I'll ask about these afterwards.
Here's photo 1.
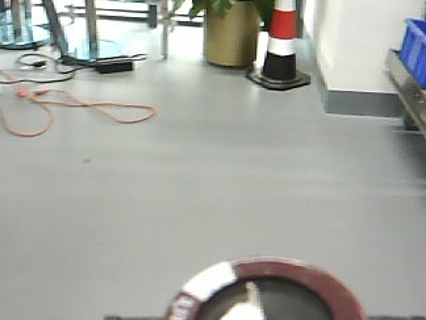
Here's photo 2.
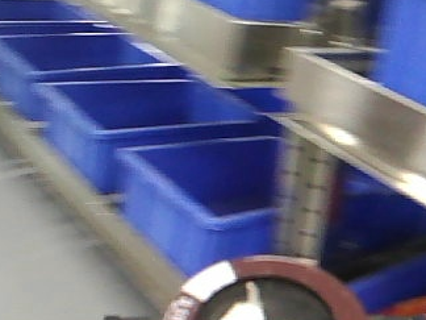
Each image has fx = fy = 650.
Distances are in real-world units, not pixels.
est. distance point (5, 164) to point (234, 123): 3.5 ft
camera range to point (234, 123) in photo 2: 5.9 ft
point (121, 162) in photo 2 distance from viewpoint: 5.4 ft
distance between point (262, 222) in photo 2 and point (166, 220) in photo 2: 0.7 ft
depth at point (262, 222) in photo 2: 4.4 ft
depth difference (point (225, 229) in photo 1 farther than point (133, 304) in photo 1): 1.0 ft
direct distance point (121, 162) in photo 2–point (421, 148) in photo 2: 3.4 ft
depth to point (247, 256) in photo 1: 6.6 ft
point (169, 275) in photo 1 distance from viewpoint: 6.1 ft
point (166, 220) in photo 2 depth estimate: 4.7 ft
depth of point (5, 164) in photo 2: 8.1 ft
